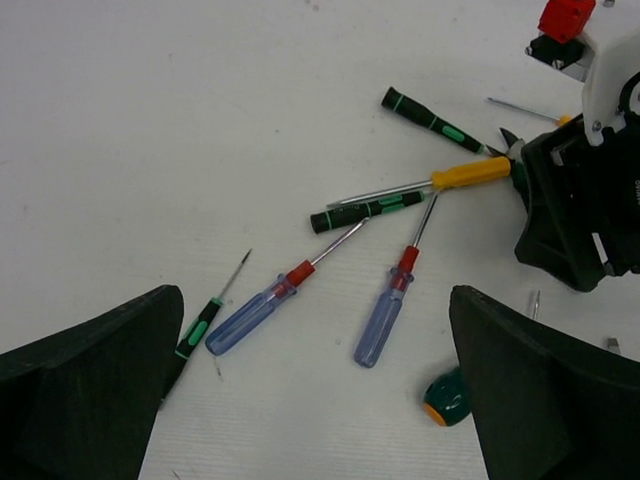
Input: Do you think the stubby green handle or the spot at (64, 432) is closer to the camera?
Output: the spot at (64, 432)
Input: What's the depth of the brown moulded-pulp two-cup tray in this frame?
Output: no brown moulded-pulp two-cup tray in view
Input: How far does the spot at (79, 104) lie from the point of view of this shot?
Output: ~0.397m
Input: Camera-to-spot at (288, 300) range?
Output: ~0.361m
